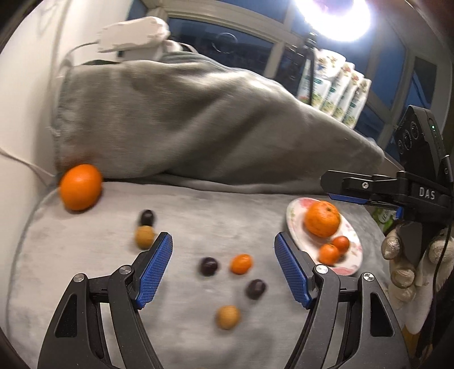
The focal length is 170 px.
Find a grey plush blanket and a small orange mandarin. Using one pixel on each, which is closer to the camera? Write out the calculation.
Grey plush blanket: at (199, 216), depth ≈ 26.1 cm
Small orange mandarin: at (241, 263), depth ≈ 19.8 cm
Compare the depths: 19.8 < 26.1
Answer: small orange mandarin
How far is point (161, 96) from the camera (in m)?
0.20
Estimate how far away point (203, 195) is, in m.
0.30
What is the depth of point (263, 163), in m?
0.32
